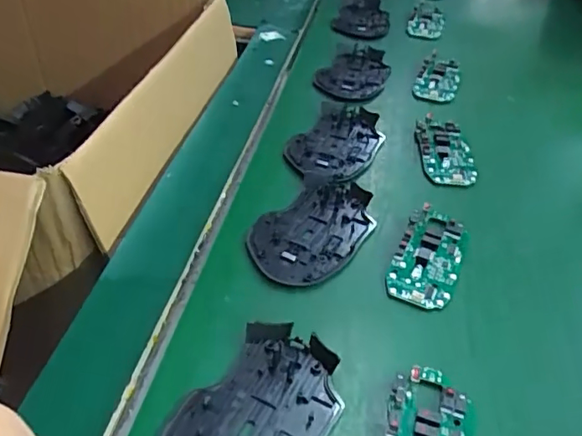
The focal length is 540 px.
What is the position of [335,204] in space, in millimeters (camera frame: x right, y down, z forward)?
(35, -11, 427)

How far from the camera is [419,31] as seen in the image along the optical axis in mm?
637

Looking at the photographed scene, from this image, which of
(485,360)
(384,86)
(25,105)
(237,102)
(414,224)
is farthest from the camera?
(25,105)

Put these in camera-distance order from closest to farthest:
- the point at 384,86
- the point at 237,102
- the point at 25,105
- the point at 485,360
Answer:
the point at 485,360
the point at 237,102
the point at 384,86
the point at 25,105

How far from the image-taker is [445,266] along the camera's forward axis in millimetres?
385

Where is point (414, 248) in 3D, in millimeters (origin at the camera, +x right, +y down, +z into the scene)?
(89, 22, 393)

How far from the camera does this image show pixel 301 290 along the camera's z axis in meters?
0.364

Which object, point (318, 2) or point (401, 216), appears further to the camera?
point (318, 2)

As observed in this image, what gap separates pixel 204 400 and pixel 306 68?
1.252 feet

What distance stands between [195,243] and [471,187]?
235 mm

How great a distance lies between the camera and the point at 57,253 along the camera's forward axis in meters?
0.377

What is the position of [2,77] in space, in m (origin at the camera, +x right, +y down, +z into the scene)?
(-0.359, -0.175, 0.660)

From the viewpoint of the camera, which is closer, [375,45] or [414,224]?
[414,224]

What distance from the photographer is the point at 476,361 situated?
34.4 centimetres

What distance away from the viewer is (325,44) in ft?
1.960

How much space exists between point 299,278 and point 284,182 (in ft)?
0.338

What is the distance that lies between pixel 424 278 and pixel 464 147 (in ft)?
0.537

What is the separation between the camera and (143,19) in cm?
54.5

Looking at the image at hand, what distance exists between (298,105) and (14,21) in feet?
1.150

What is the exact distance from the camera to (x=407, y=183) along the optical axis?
1.487 ft

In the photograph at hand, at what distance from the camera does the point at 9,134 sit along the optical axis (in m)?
0.611

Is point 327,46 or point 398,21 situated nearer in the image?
point 327,46

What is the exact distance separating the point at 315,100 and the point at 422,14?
0.753ft
